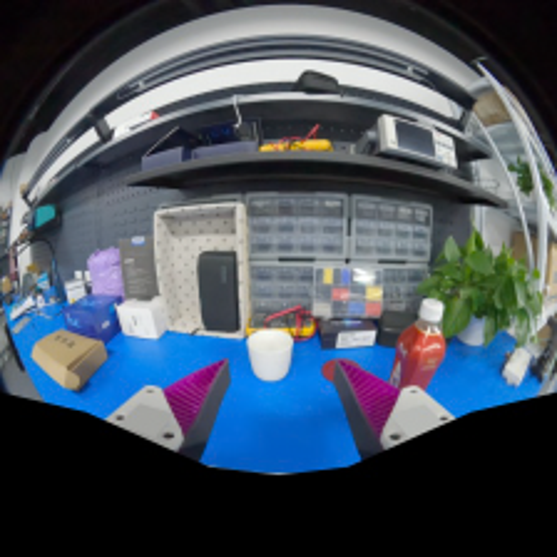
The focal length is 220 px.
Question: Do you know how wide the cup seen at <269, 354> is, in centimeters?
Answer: Just about 7.8 centimeters.

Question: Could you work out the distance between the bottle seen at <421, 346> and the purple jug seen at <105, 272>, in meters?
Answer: Around 0.844 meters, point to point.

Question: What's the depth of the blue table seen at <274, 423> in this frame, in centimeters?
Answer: Depth: 29.4 centimeters.

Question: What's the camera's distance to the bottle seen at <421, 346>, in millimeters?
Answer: 182 millimeters.

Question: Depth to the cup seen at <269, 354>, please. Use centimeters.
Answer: It's about 36.4 centimeters away.

